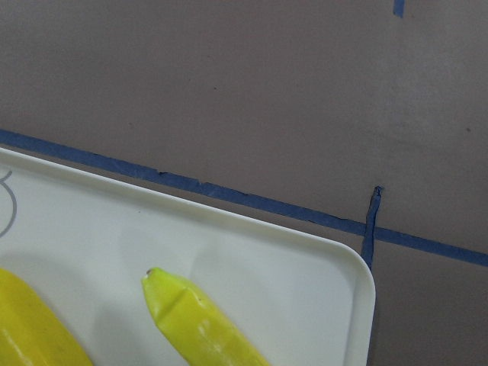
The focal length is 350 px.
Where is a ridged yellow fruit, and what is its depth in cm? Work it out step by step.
Location: (200, 332)
Endpoints: (175, 348), (218, 309)
Size in pixels = √((218 - 175)² + (348 - 309)²) = 58 px
Real size ≈ 3.3 cm
Distance = focal length × real size / size in pixels = 350 × 3.3 / 58 = 19.9 cm
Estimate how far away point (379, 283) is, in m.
0.26
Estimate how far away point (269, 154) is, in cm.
27.3
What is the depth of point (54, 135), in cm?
25.2
